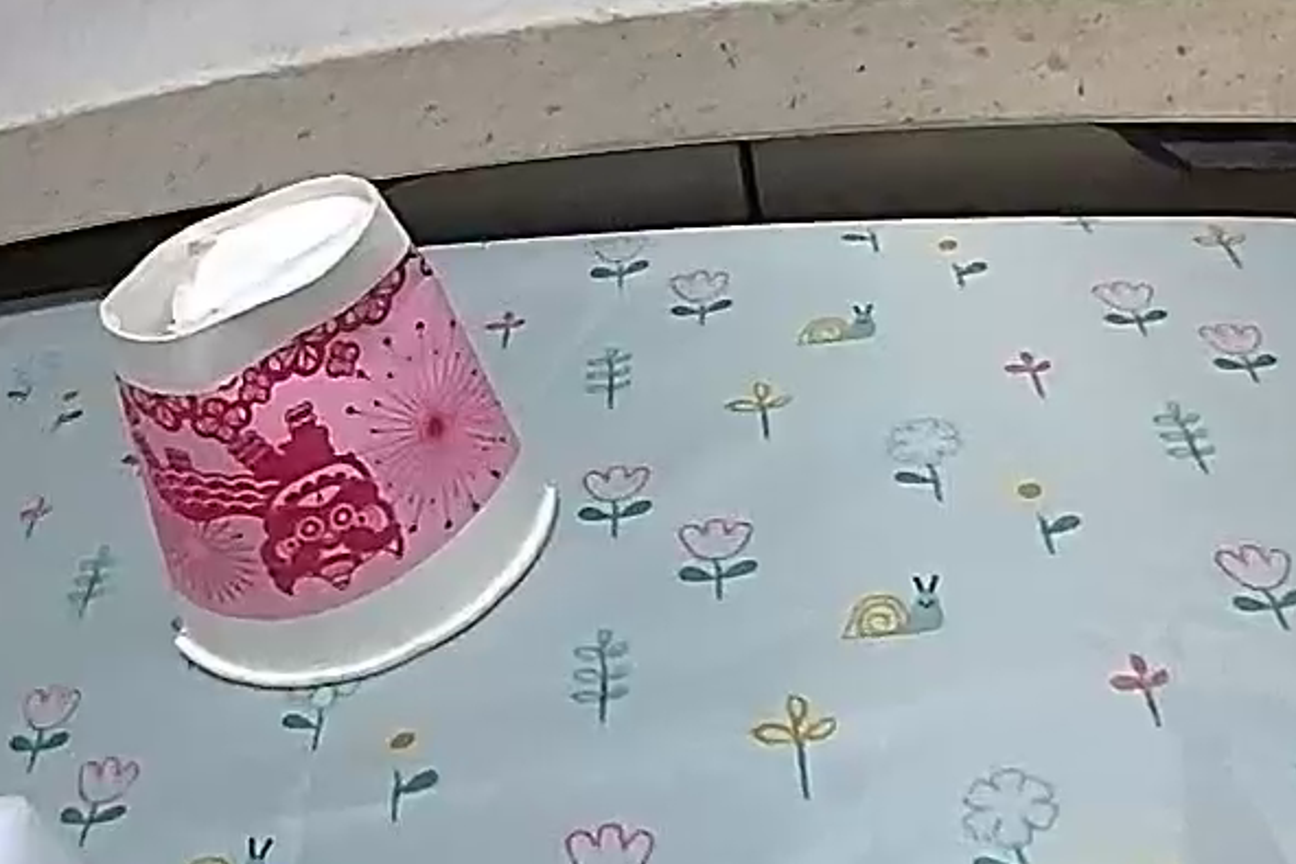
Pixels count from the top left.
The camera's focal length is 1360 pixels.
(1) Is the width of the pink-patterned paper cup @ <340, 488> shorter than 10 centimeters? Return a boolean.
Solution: true
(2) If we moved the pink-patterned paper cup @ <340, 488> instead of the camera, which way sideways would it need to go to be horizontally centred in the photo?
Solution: right
